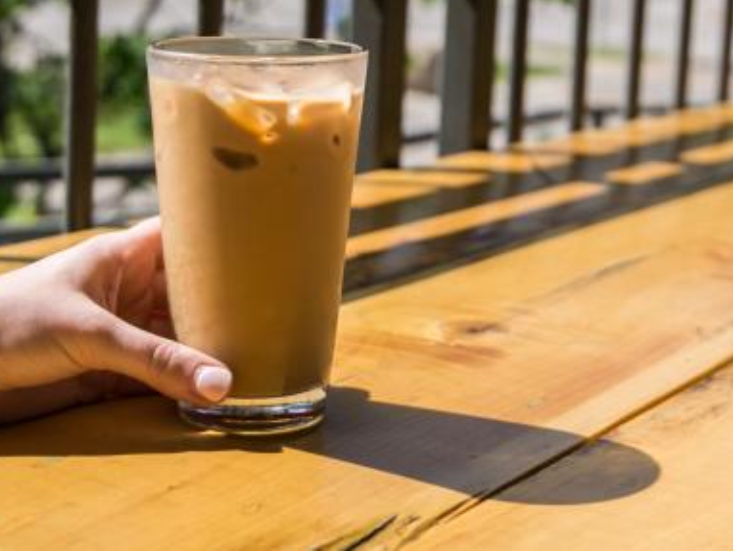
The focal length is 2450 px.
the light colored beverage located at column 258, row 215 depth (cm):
104.0
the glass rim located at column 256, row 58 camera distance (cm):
103.4
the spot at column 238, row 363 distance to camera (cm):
104.7
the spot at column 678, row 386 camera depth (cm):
113.8
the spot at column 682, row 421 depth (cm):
109.2
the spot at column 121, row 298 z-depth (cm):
110.1
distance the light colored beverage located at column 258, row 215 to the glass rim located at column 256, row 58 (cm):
6.7
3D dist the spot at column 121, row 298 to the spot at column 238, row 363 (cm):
8.4
